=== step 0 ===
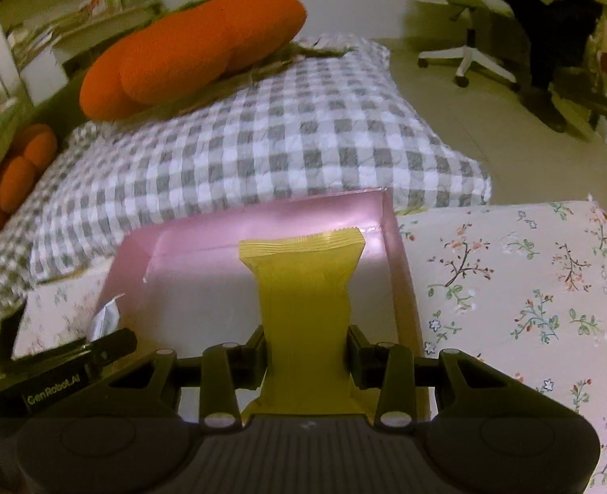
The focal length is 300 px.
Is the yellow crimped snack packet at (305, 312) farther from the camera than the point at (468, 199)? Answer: No.
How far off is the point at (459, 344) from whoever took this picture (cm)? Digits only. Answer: 17.7
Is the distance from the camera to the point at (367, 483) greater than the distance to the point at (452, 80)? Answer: No.
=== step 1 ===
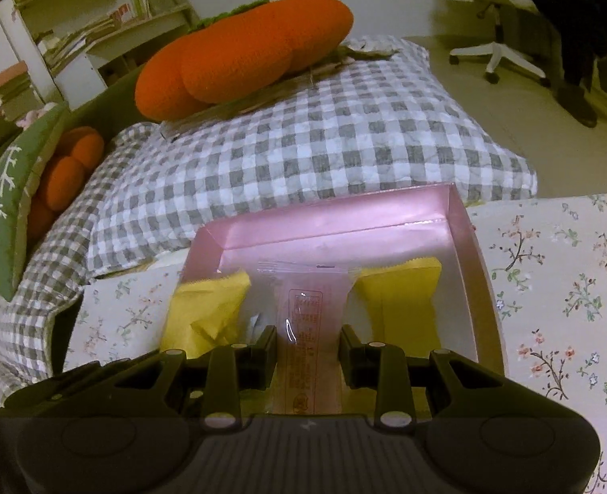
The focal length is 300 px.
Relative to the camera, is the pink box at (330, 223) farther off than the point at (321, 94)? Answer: No.
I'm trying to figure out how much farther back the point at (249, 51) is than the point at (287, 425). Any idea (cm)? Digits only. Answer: 23.5
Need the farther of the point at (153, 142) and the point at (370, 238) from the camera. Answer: point at (153, 142)
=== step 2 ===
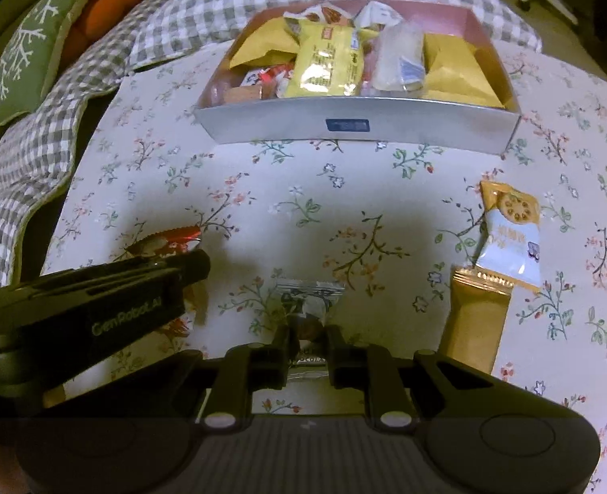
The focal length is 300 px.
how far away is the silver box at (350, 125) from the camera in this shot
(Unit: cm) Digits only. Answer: 20.2
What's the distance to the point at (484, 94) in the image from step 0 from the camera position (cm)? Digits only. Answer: 105.1
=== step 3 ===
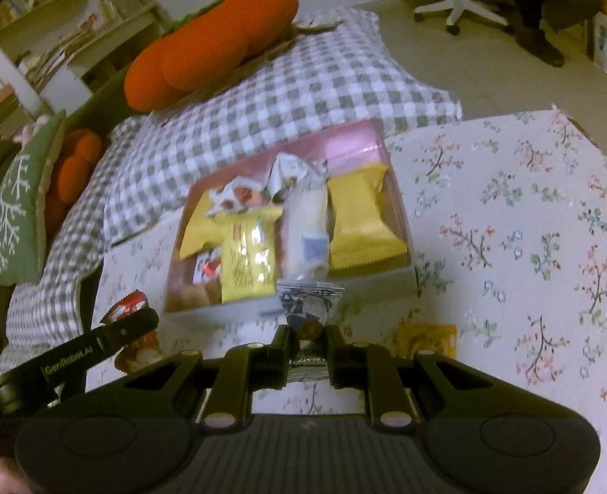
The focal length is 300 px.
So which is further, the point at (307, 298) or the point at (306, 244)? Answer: point at (306, 244)
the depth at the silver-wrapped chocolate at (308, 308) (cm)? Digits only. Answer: 13.8
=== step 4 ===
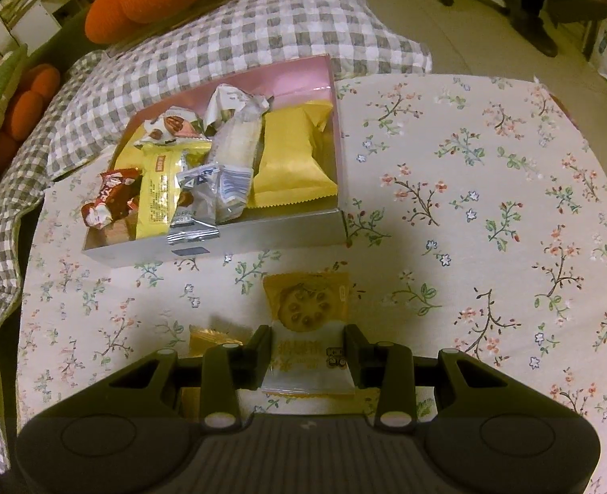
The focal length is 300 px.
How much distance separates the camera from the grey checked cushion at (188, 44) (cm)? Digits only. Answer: 29.8
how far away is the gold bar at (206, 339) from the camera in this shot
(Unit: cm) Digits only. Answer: 17.1
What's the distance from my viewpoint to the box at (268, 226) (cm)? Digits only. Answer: 19.4
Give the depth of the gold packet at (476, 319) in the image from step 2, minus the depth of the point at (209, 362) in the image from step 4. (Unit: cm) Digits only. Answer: 6.1
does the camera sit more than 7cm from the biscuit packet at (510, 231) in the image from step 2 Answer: Yes.
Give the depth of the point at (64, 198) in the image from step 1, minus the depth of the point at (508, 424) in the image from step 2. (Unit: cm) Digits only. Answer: 39.5
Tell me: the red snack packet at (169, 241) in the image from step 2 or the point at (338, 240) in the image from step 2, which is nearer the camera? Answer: red snack packet at (169, 241) in the image from step 2
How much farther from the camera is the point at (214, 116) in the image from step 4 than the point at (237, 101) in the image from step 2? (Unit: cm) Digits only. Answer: 3.5
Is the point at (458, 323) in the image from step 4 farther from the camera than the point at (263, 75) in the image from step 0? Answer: No.
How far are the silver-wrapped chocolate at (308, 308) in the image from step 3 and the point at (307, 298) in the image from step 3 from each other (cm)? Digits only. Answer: 0.5
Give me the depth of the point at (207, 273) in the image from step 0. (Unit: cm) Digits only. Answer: 25.9
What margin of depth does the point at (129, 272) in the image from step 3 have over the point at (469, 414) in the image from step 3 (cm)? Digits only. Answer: 35.2
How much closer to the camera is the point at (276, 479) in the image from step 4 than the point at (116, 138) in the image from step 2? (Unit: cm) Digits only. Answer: 26.2
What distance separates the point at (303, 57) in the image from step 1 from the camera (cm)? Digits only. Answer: 32.3
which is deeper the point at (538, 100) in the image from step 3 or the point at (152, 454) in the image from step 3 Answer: point at (538, 100) in the image from step 3
